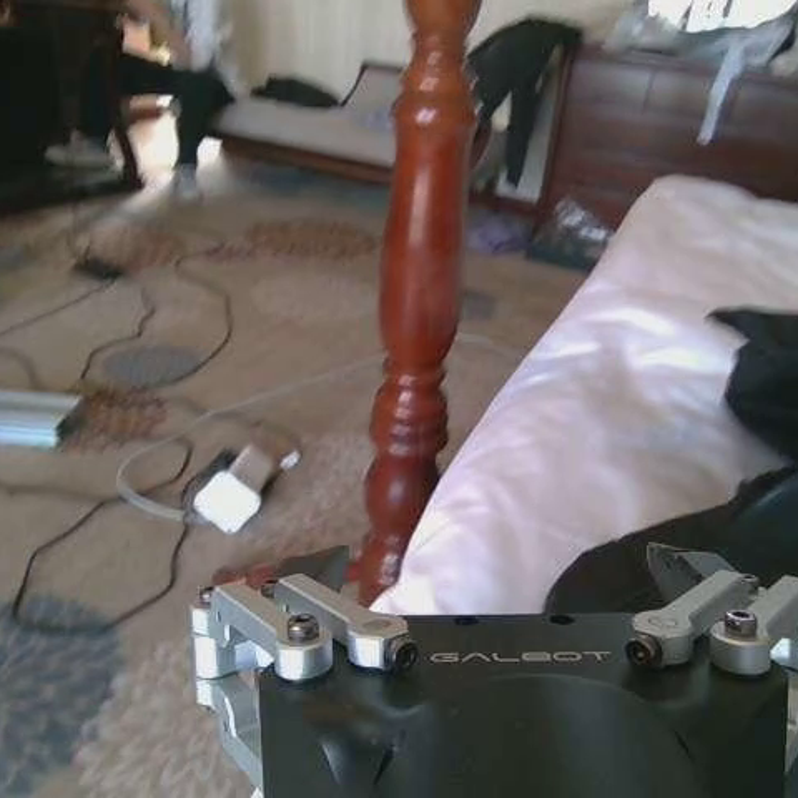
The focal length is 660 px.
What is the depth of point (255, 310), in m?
2.149
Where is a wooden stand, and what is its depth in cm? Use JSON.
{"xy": [434, 112], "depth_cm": 63.6}
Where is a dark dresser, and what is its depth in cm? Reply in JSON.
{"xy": [634, 108], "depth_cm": 287.1}
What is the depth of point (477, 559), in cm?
39.0
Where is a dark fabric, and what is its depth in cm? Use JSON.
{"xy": [201, 92], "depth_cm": 301.8}
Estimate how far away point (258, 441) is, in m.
1.527
